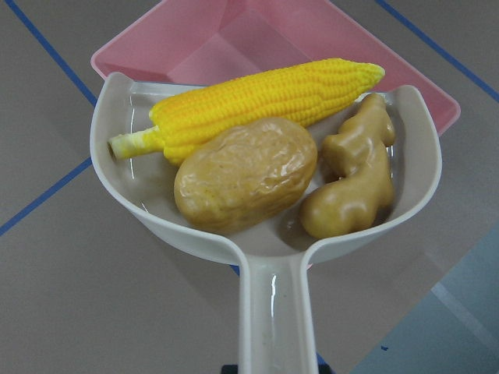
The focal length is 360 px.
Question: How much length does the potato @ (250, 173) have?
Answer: 8.8 cm

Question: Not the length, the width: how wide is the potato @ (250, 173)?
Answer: 5.7 cm

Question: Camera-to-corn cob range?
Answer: 22.5 cm

